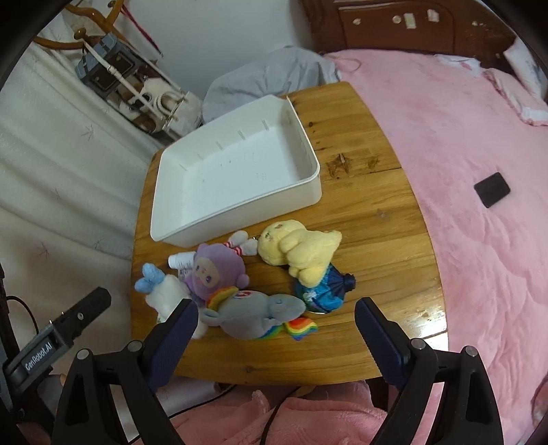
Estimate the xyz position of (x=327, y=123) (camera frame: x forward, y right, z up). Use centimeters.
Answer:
(37.7, 10.2, 24.2)

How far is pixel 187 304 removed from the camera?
0.097m

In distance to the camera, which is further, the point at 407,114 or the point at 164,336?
the point at 407,114

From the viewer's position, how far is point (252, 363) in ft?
0.929

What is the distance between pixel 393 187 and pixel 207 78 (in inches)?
39.56

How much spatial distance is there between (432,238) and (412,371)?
0.404m

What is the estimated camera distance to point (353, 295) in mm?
268

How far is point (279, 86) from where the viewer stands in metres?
0.564

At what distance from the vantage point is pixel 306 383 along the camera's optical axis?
0.248 metres

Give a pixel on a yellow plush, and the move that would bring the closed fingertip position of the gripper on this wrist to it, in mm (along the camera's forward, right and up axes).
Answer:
[301,251], offset (97, 25, 25)

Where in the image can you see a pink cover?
(479, 171)

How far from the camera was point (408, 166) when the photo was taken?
0.404 meters

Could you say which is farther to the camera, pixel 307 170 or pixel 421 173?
pixel 421 173

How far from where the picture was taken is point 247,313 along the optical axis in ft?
0.773

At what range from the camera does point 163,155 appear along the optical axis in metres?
0.396

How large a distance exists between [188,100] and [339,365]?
0.910 m

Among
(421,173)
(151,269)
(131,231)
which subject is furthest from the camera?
(131,231)

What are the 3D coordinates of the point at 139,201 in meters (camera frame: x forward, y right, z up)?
(0.588, -0.459, 0.133)

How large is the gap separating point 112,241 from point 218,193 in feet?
1.381
